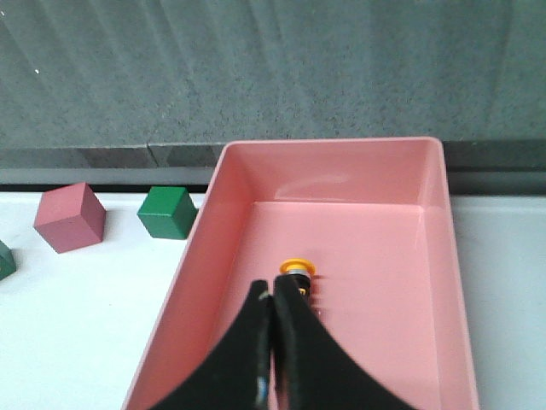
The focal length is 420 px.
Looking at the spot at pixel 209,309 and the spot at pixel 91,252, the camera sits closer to the spot at pixel 209,309.
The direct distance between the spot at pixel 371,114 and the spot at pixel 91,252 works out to 40 cm.
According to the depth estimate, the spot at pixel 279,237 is 51 cm from the camera.
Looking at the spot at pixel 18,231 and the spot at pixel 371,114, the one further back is the spot at pixel 18,231.
